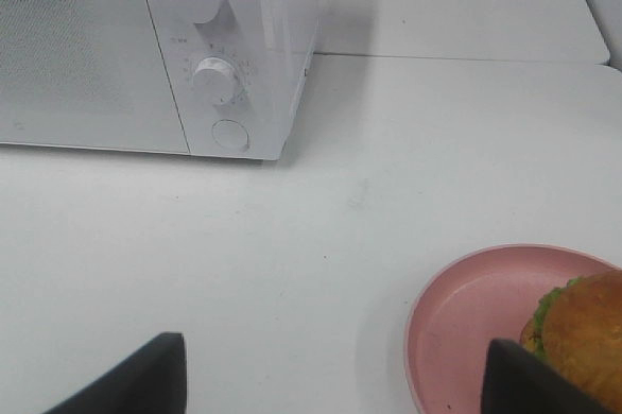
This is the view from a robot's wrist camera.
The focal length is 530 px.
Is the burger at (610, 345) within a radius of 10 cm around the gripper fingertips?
No

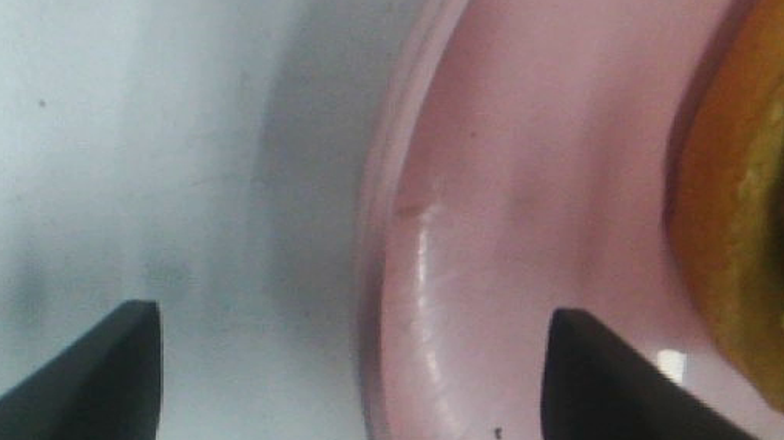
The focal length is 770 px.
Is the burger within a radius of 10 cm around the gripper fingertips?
Yes

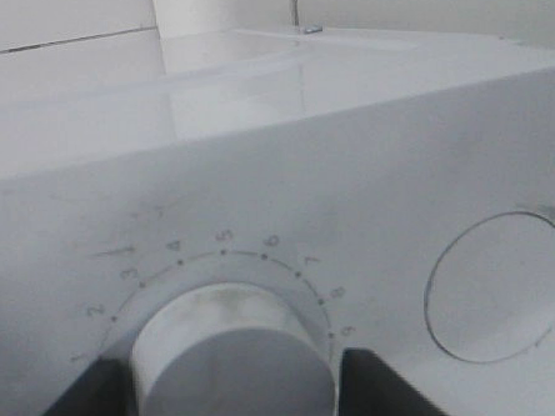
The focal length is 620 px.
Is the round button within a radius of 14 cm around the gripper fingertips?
Yes

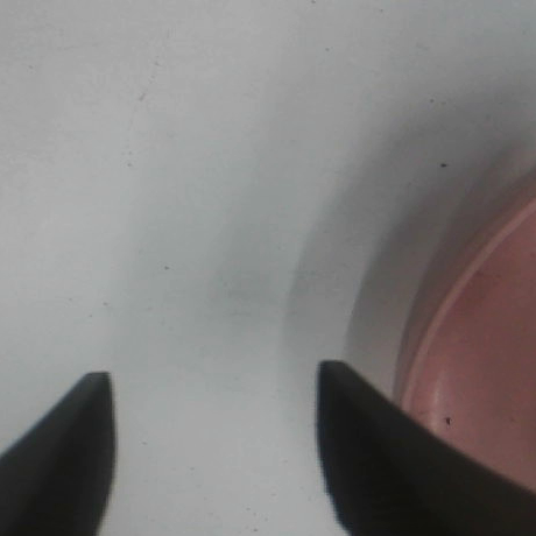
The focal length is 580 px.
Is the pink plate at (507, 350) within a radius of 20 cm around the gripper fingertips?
Yes

